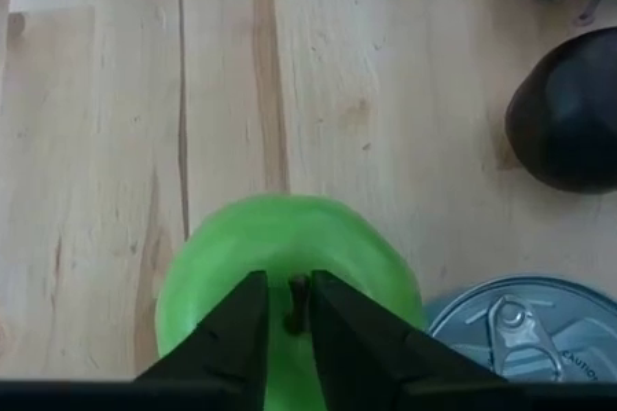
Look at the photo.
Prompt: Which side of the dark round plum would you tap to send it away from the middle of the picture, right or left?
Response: left

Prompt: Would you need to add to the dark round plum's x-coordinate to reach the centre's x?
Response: no

